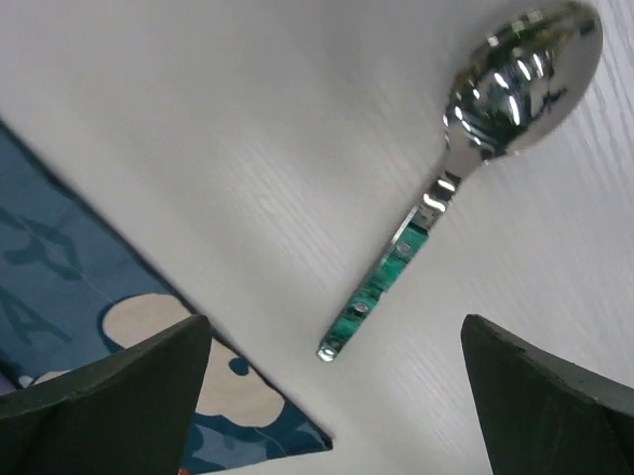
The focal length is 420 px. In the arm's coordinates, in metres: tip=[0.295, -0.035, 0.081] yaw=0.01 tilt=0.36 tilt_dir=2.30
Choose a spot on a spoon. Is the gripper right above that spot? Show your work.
Spoon: pixel (526, 76)
Going straight down, the gripper lands at: (372, 224)
Gap right in the picture: about 0.052 m
Gap up in the picture: about 0.074 m
Picture right, in the arm's axes = (cos(yaw), sin(yaw)) = (cos(0.01), sin(0.01)) = (1.000, 0.010)
Picture up, in the arm's axes = (-sin(yaw), cos(yaw)) = (-0.010, 1.000)
Move = gap right * picture right + gap up * picture up = 0.052 * (1.000, 0.010) + 0.074 * (-0.010, 1.000) = (0.051, 0.075) m
Target = tip + move = (0.295, -0.035) + (0.051, 0.075) = (0.346, 0.040) m
Length of the move = sqrt(0.051^2 + 0.075^2) = 0.091 m
Lined up (within 0.02 m)? 0.091 >= 0.02, so no
